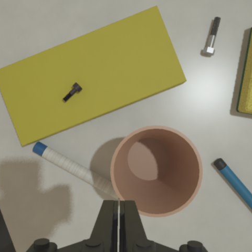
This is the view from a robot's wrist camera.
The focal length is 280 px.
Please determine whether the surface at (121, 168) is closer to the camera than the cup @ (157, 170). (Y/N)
Y
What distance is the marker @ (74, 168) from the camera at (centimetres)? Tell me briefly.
I'd estimate 34.1 cm.
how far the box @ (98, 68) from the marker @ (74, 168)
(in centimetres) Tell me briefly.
roughly 12.5 cm
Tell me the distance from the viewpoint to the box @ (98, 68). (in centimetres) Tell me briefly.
Around 32.9 cm.
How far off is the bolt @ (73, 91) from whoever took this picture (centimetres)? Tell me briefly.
The bolt @ (73, 91) sits about 32.1 cm away.
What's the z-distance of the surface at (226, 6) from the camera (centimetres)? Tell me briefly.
Its depth is about 35.4 cm.
